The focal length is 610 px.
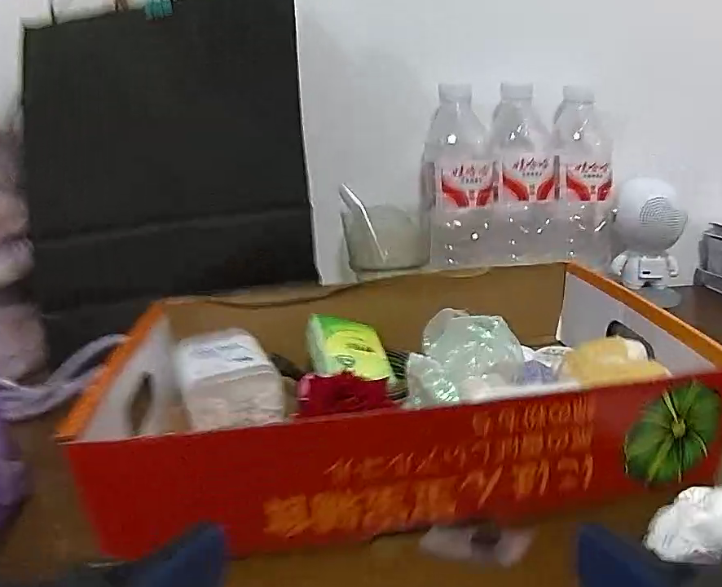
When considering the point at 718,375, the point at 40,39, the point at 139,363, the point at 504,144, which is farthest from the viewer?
the point at 504,144

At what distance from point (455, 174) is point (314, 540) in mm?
388

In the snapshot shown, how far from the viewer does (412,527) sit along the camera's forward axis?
0.27 metres

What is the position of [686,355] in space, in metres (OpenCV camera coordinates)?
(0.184, 0.031, 0.309)

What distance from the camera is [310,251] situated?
50.4 cm

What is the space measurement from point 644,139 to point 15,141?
642 millimetres

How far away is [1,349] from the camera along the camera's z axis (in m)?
0.51

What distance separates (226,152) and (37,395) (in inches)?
9.93

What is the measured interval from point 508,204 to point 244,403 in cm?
32.3

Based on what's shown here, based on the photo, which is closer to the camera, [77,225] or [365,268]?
[77,225]

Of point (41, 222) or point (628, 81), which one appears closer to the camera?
point (41, 222)

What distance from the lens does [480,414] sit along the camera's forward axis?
250mm

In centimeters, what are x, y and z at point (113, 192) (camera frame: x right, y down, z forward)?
(-20.8, -8.9, 48.0)

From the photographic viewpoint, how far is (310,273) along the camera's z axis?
20.04 inches

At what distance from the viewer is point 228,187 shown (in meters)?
0.49

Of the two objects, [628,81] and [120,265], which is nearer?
[120,265]

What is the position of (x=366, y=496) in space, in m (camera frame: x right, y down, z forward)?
(0.002, 0.088, 0.255)

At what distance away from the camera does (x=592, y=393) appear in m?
0.25

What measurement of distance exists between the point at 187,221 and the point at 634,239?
430mm

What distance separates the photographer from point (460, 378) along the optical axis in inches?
13.24

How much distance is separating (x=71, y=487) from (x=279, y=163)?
0.29m

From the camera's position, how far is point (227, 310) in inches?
17.91

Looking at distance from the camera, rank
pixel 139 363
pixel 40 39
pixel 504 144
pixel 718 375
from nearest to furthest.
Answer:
1. pixel 718 375
2. pixel 139 363
3. pixel 40 39
4. pixel 504 144
